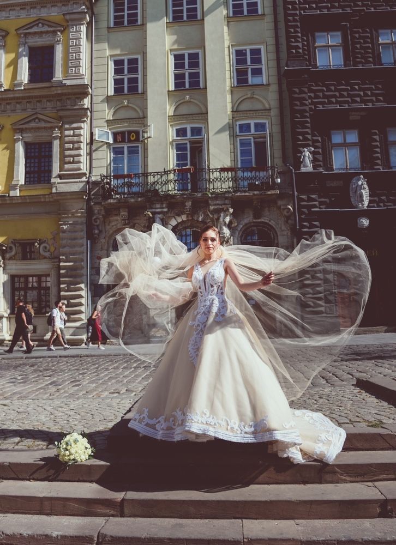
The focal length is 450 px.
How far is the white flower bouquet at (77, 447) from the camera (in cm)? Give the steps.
Edge pixels: (56, 450), (93, 450)
True span ≈ 30.7 cm
Span in pixels = 93 - 56 = 37 px
Distance from the camera = focal length × true span / span in pixels = 450 × 30.7 / 37 = 373.4 cm
